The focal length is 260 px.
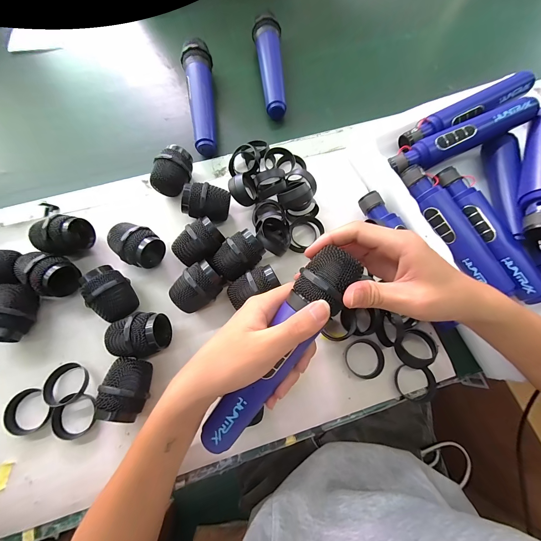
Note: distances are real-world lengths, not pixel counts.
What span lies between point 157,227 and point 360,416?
13.34 inches

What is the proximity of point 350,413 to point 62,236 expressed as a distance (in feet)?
1.28

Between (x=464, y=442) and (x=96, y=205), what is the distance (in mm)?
963

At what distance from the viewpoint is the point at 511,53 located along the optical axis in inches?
27.68

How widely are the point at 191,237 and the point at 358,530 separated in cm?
38.3

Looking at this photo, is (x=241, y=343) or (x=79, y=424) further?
(x=79, y=424)

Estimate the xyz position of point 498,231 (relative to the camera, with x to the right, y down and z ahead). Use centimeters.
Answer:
(27.1, -4.6, 30.9)

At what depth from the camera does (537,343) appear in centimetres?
22.2

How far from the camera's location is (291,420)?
0.29 m

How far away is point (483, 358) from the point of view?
0.995 feet

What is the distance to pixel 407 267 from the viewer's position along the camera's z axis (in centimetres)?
20.5

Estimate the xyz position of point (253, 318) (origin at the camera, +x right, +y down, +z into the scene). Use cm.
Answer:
(-1.3, 3.9, 21.1)

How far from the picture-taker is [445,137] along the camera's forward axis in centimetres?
33.2

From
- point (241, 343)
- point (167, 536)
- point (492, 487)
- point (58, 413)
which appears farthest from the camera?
point (167, 536)

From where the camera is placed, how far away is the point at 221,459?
11.07 inches

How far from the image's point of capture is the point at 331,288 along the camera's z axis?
0.20m

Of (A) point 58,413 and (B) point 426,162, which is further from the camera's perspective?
(B) point 426,162

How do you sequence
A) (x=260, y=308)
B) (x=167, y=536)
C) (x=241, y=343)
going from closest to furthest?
(x=241, y=343) → (x=260, y=308) → (x=167, y=536)

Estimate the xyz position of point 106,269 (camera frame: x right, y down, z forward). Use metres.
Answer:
(-0.190, -0.001, 0.300)

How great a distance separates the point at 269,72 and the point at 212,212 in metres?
0.28

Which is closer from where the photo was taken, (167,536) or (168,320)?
(168,320)

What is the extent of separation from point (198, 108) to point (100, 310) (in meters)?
0.32

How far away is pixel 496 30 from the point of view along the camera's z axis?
2.340 ft
